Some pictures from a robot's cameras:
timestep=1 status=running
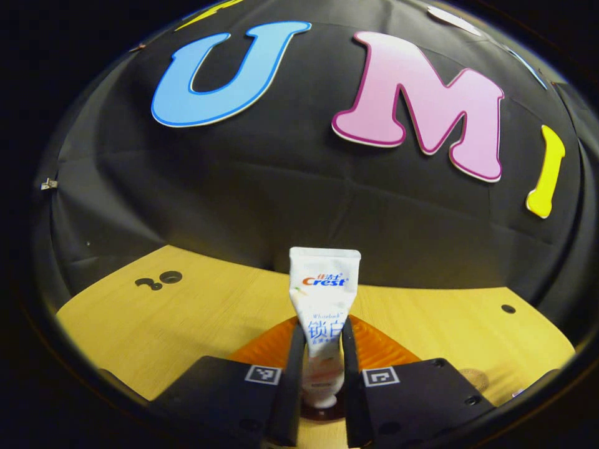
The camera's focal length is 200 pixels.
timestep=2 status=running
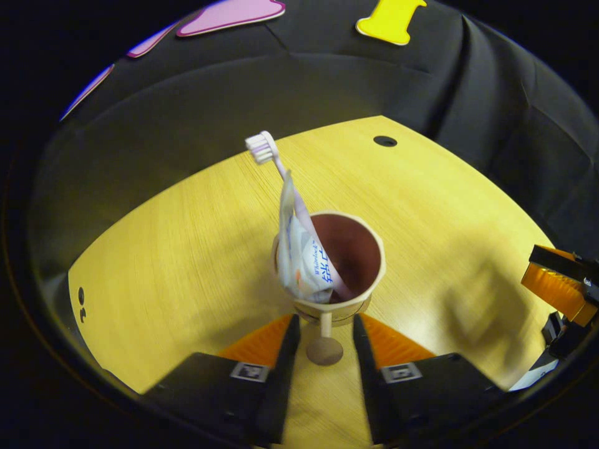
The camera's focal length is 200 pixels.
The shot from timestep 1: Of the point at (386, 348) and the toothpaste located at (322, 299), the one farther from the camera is the toothpaste located at (322, 299).
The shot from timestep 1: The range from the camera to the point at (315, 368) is 0.103m.
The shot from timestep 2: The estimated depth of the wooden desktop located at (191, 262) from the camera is 0.244m.
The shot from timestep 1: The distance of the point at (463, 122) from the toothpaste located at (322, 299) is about 0.382m.
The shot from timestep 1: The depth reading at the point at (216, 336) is 0.224m.
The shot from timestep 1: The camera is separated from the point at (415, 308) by 0.321m.
